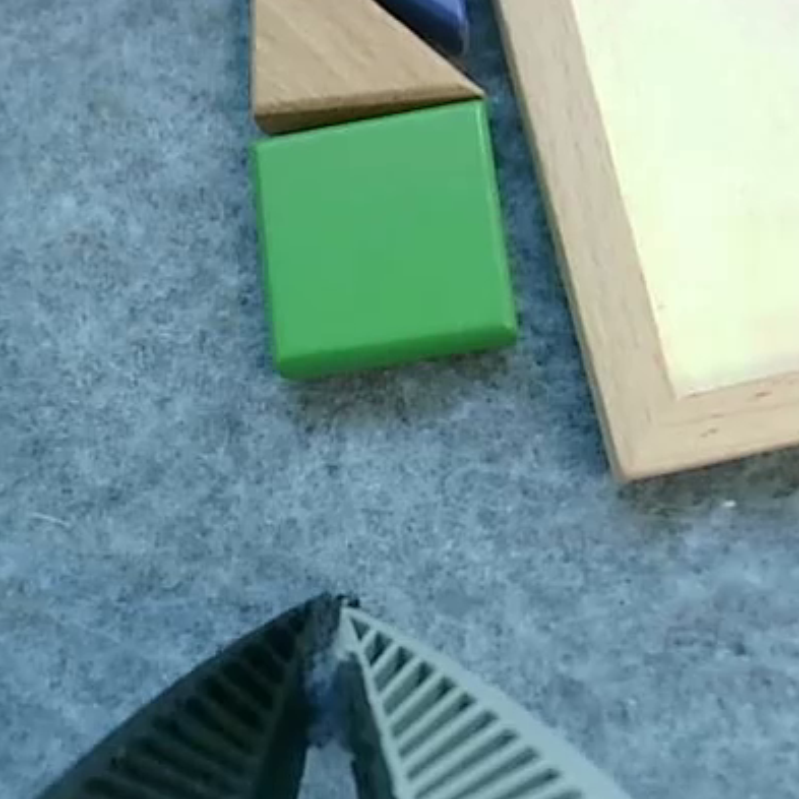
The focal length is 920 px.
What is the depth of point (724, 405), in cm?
12.0
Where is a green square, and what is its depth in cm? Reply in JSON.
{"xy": [379, 210], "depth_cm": 13.0}
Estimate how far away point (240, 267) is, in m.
0.141
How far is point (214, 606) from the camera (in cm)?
13.6
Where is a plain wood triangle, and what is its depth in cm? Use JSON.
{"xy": [334, 59], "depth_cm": 13.2}
